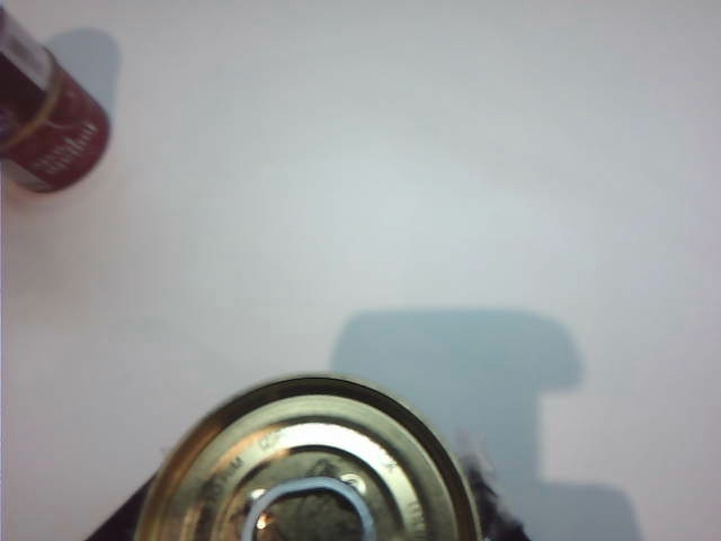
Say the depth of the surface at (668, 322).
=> 17.9 cm
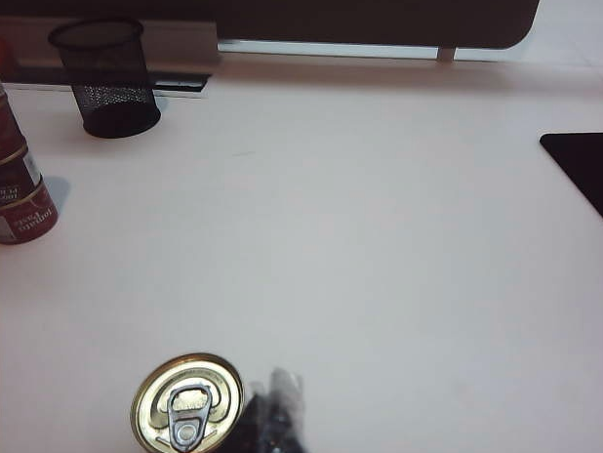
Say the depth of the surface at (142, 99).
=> 48.6 cm
